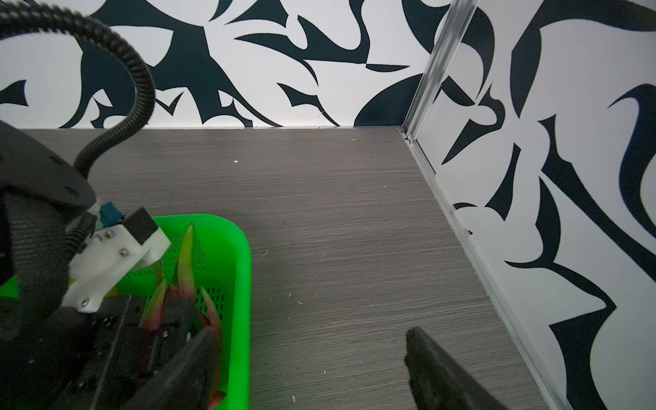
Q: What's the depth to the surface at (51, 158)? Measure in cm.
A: 12.8 centimetres.
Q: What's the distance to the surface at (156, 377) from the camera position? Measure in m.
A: 0.068 metres.
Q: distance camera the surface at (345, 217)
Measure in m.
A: 0.413 metres.
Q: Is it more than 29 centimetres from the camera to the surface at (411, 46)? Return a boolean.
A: True
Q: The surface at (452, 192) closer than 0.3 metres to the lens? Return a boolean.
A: False
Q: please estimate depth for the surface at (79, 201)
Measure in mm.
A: 119 millimetres.
